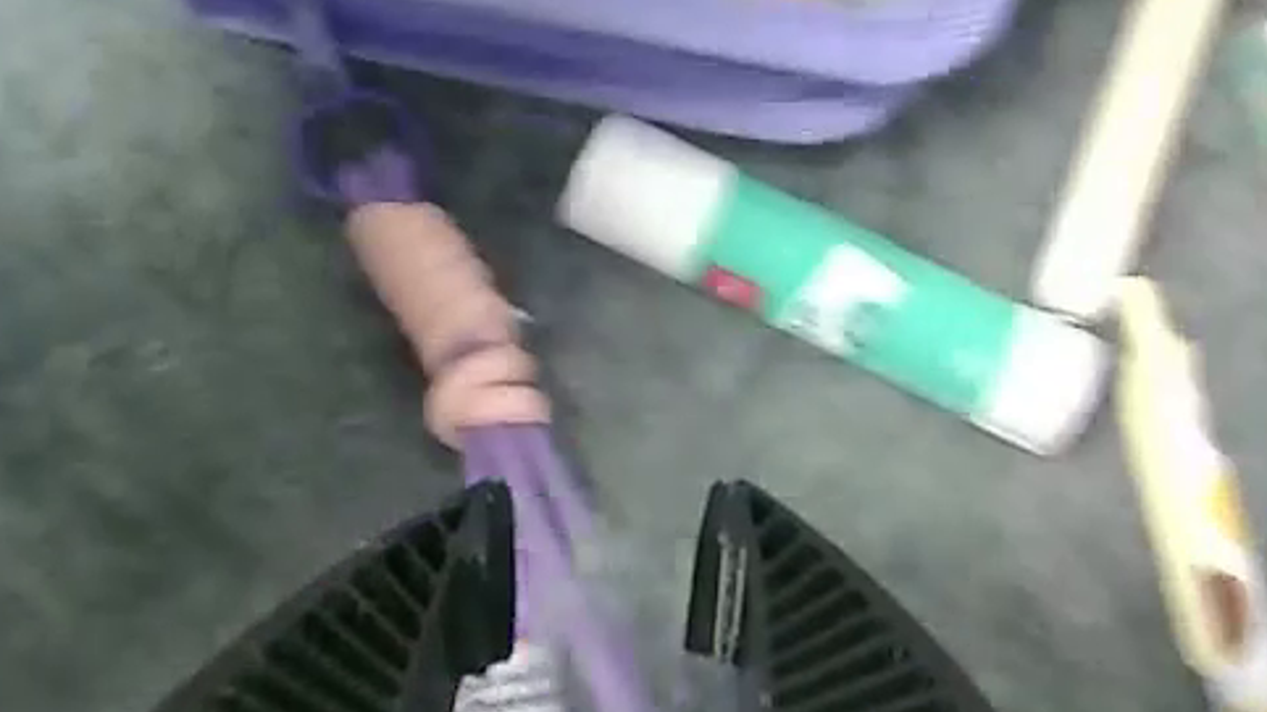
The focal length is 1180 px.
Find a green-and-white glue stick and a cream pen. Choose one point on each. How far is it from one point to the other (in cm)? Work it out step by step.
Green-and-white glue stick: pixel (997, 361), depth ≈ 17.6 cm
Cream pen: pixel (1226, 623), depth ≈ 17.2 cm
Offset in the image plane ≈ 4.9 cm
Depth offset = 17.6 − 17.2 = 0.4 cm
Straight-line distance = √(offset in the image plane² + depth offset²) = √(4.9² + 0.4²) = 4.9 cm
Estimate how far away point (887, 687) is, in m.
0.098
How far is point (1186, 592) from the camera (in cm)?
17.5
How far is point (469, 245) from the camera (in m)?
0.194
